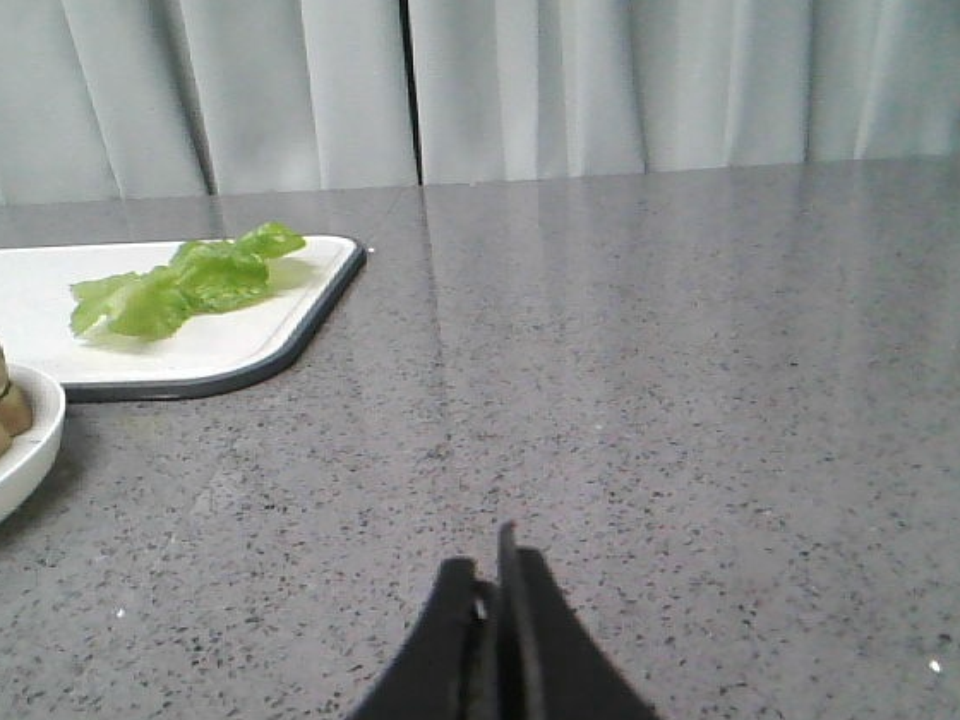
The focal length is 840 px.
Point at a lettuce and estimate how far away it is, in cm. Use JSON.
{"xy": [211, 278], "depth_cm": 47.6}
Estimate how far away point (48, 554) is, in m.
0.28
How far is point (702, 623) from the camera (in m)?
0.23
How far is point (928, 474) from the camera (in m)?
0.29
